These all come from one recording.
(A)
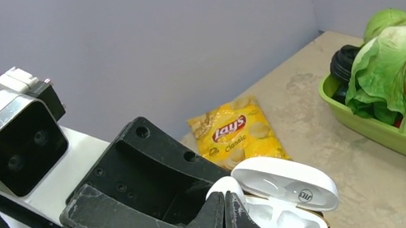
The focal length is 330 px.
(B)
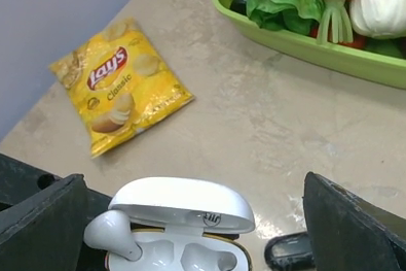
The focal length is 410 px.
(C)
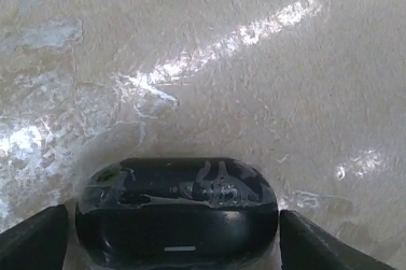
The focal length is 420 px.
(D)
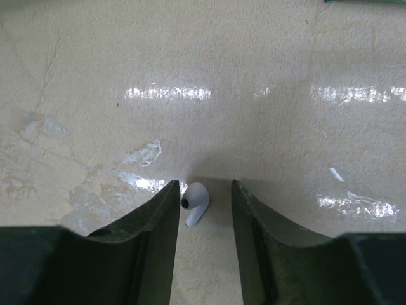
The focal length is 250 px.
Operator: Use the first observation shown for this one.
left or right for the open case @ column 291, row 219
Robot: right
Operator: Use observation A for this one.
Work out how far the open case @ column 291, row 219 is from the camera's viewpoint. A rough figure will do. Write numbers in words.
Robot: fifteen centimetres
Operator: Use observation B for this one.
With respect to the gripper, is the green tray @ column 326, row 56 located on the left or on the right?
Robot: right
